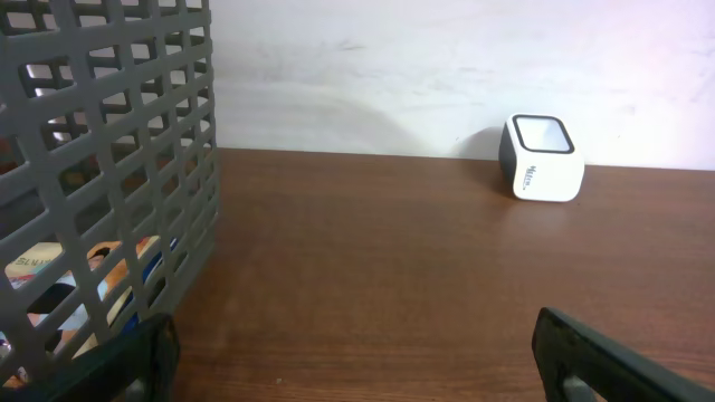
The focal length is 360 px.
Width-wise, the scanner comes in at 118 mm.
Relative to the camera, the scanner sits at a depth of 476 mm.
